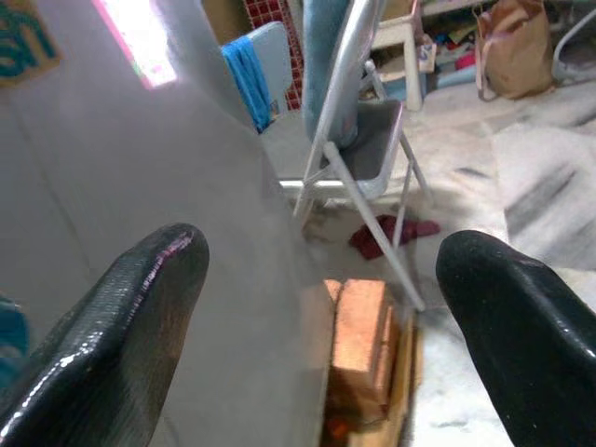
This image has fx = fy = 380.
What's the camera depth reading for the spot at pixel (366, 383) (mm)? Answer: 694
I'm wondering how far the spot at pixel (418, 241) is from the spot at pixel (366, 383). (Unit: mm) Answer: 524
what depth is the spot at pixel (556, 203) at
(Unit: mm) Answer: 1048
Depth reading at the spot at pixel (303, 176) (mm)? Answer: 788
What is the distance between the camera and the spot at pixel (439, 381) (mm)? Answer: 803
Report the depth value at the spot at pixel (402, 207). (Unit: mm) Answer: 960
